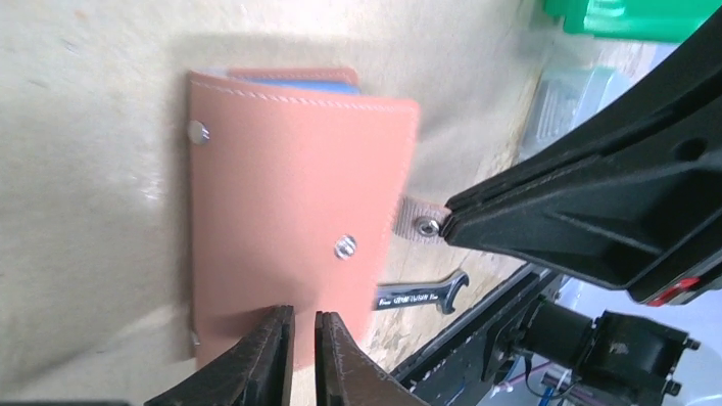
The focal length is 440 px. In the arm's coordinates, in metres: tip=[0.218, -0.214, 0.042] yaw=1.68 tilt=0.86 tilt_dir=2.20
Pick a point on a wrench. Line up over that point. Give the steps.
Wrench: pixel (397, 295)
Spot straight below the gripper: (242, 278)
Offset right in the image ≈ 0.108 m
Offset up in the image ≈ -0.056 m
Image right, in the arm's axes = (cos(yaw), sin(yaw)) = (cos(1.68), sin(1.68)) = (-0.109, 0.994)
Image up, in the arm's axes = (-sin(yaw), cos(yaw)) = (-0.994, -0.109)
Move = offset right × image right + offset up × image up = 0.108 × (-0.109, 0.994) + (-0.056) × (-0.994, -0.109) = (0.044, 0.113) m
Goal = tip + move = (0.218, -0.214) + (0.044, 0.113) = (0.262, -0.101) m
Distance to move = √(0.044² + 0.113²) = 0.121 m
Lined up already (within 0.02 m)? 0.121 ≥ 0.02, so no
